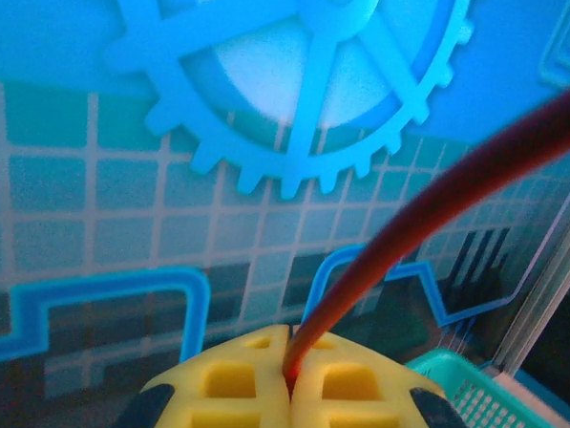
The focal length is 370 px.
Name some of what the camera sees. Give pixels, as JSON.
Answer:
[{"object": "red cable", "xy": [438, 202]}]

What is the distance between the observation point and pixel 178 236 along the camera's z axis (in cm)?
23.9

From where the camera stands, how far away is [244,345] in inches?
3.12

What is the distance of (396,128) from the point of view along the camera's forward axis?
30.5 centimetres

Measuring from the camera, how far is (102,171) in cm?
19.7

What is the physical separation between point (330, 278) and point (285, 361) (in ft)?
0.92

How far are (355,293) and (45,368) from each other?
248mm

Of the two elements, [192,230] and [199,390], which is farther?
[192,230]

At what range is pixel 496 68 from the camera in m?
0.34

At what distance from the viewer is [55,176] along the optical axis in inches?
7.29

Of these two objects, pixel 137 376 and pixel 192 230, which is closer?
pixel 192 230

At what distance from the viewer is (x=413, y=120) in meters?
0.31

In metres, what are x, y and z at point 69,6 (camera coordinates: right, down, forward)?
(-0.094, -0.090, 0.159)

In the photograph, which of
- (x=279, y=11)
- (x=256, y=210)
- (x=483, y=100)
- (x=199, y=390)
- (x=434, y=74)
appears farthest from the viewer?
(x=483, y=100)

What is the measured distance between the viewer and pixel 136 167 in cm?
20.5

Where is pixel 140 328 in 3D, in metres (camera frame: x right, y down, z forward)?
(-0.099, 0.078, 0.254)

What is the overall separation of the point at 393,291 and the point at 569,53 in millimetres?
320
